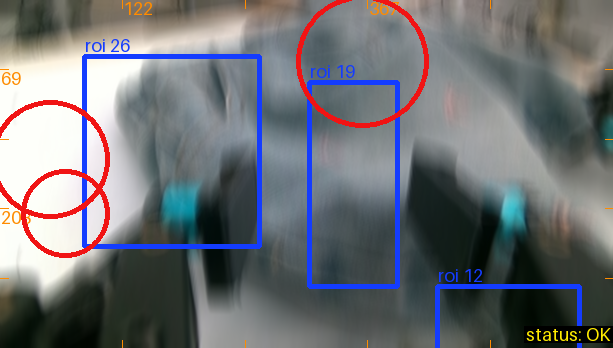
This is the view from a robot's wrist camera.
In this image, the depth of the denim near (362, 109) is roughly 17.6 cm.
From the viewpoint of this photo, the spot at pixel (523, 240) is 6.8 cm away.
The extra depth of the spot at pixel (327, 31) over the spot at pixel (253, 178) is 11.5 cm.
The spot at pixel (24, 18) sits 171.4 cm from the camera.
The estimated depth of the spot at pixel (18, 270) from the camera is 13.4 cm.
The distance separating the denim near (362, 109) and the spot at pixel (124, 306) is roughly 15.1 cm.
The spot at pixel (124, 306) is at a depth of 5.0 cm.
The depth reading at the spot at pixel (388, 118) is 17.5 cm.
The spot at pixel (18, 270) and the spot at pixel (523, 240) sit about 18.5 cm from each other.
